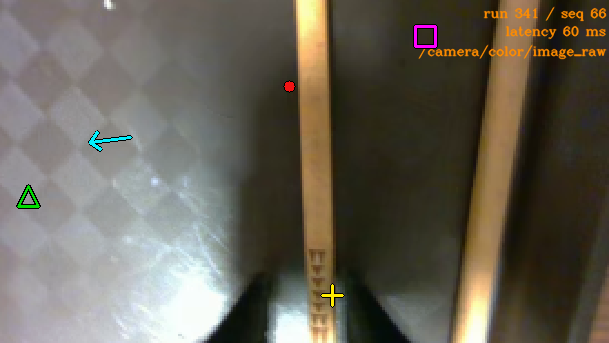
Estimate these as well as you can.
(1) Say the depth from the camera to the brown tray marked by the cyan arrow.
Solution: Its depth is about 94 mm.
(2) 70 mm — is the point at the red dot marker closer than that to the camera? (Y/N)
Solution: N.
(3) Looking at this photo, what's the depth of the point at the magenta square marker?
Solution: 85 mm.
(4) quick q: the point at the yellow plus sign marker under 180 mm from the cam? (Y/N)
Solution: Y.
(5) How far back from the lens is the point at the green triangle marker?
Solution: It's 98 mm away.
